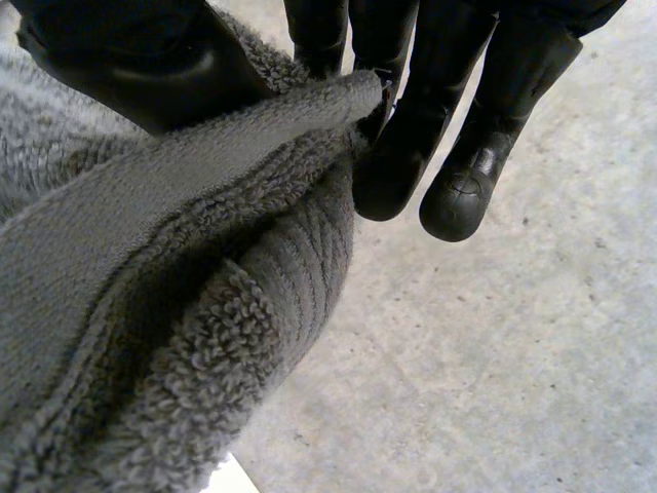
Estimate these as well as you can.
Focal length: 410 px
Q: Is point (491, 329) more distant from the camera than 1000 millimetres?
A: No.
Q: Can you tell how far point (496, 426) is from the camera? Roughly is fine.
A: ~608 millimetres.
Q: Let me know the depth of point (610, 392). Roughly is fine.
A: ~586 millimetres.
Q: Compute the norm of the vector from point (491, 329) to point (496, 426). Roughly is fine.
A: ~147 millimetres.
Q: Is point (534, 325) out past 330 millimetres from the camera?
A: Yes.
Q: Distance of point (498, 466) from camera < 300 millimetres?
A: No.
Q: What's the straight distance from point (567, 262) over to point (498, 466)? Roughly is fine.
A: ~326 millimetres.
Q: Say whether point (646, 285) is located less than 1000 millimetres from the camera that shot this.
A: Yes.
